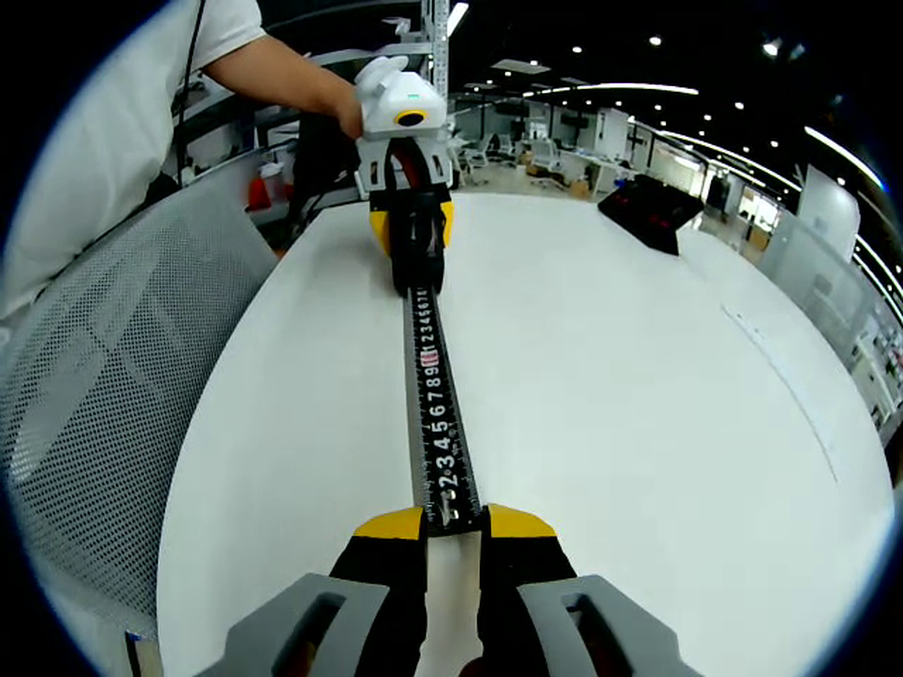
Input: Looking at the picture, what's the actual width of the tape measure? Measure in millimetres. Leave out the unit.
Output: 27
